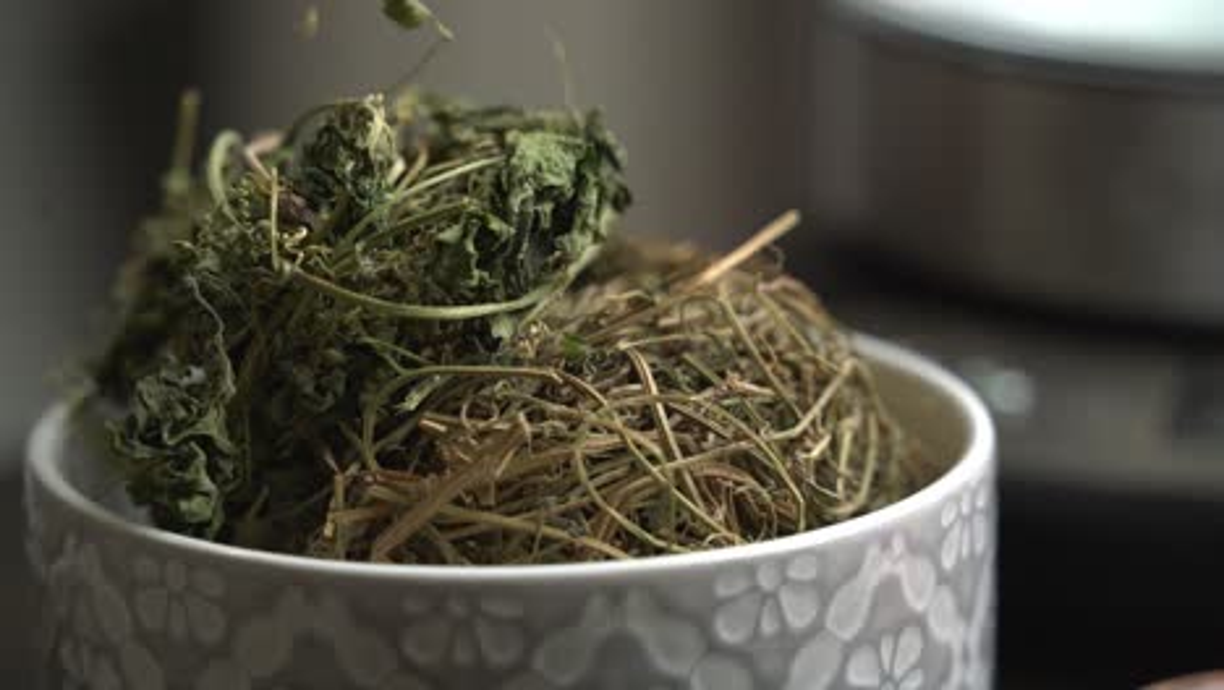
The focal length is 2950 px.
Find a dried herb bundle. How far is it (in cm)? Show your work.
Position in the image: (469, 354)
Opposite edges: (124, 299), (901, 432)
Apparent size = sqrt((901 - 124)**2 + (432 - 299)**2) = 788 px
True size ~ 9.0 cm
Distance from the camera = focal length * true size / apparent size = 2950 * 9.0 / 788 = 33.7 cm
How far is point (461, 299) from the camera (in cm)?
33.1
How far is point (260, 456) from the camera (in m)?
0.339
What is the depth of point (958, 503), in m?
0.338
